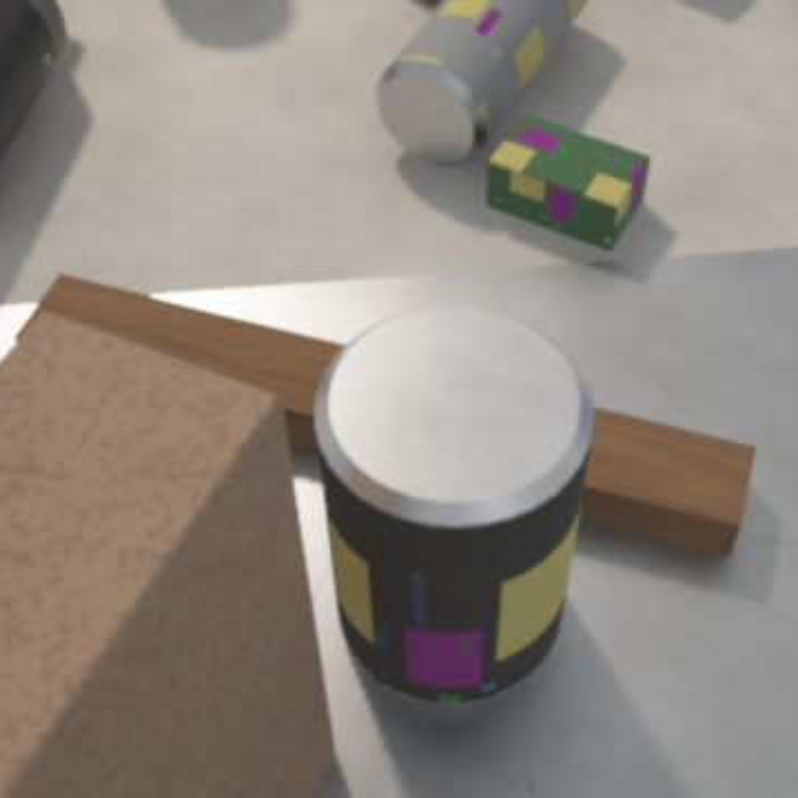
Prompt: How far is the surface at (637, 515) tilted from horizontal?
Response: 90°.

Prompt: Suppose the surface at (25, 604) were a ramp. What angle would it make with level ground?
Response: 0°.

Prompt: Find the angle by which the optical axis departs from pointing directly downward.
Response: 39°.

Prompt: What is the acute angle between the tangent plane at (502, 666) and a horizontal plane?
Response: 90°.

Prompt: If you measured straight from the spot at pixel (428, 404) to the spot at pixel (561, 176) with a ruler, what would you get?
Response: 21 cm.

